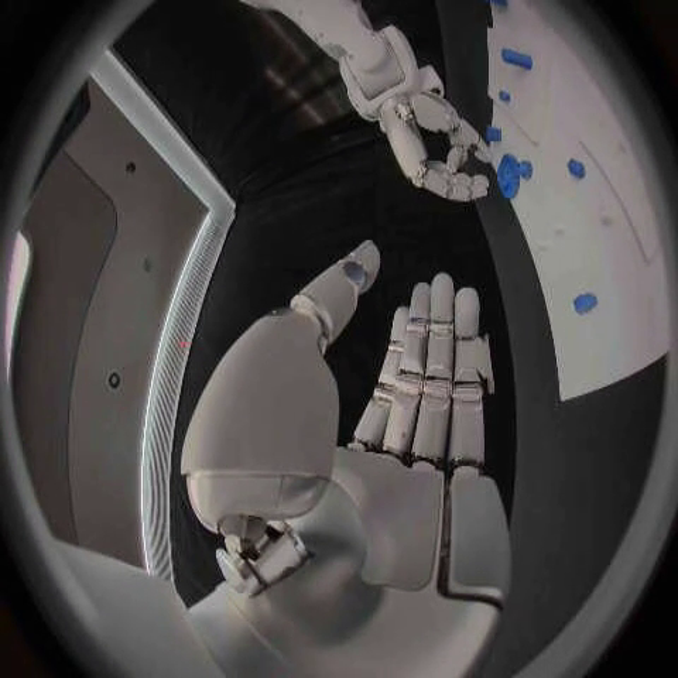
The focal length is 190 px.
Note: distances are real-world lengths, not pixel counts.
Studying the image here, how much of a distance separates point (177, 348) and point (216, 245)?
0.895 metres

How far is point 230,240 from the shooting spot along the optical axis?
1.577m

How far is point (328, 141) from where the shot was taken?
1221 millimetres

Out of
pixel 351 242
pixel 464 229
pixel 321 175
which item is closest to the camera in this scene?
pixel 464 229

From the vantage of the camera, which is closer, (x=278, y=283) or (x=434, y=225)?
(x=434, y=225)

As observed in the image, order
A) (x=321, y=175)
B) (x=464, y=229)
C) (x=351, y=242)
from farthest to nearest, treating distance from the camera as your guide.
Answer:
(x=321, y=175)
(x=351, y=242)
(x=464, y=229)

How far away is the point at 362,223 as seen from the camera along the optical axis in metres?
0.980

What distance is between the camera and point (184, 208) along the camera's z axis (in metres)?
1.113

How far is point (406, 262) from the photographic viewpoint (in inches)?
31.83

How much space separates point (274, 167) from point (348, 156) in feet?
2.216

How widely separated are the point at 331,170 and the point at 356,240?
73.1cm

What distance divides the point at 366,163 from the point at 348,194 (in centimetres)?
29.1

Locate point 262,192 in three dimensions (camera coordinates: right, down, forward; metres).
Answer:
(-0.808, -1.200, 1.627)

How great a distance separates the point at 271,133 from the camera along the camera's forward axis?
1098mm

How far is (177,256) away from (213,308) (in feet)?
1.578

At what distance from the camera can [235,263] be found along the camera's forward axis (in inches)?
55.18

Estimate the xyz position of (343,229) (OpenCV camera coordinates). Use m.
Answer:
(0.015, -0.505, 1.020)

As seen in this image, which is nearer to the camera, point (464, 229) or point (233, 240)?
point (464, 229)

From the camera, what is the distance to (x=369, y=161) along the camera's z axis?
113.1 cm

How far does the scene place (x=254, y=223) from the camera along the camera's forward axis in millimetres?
1473

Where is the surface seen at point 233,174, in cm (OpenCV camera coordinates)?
(-102.6, -126.4, 138.8)

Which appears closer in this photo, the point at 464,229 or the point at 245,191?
the point at 464,229

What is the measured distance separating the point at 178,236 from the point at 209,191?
488 millimetres
